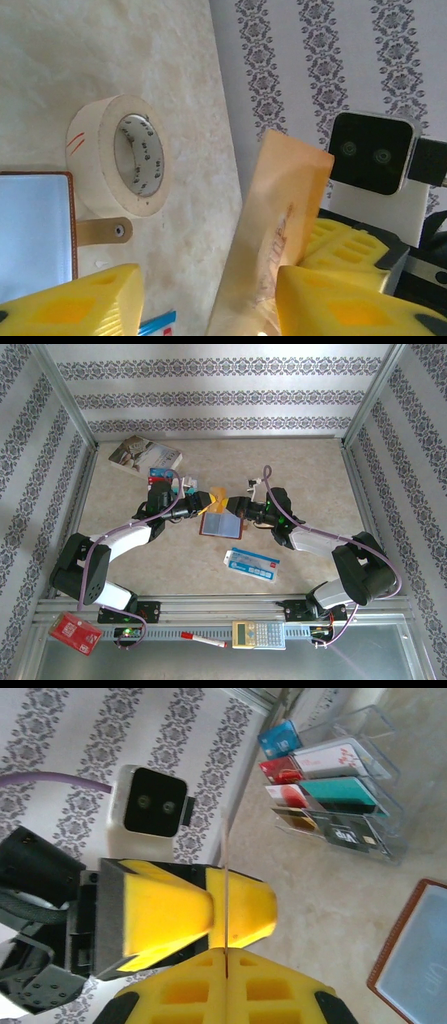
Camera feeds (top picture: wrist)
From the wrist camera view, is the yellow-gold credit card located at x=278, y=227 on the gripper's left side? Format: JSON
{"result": false}
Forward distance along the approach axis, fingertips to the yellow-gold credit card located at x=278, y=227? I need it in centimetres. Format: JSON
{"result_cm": 1.3}
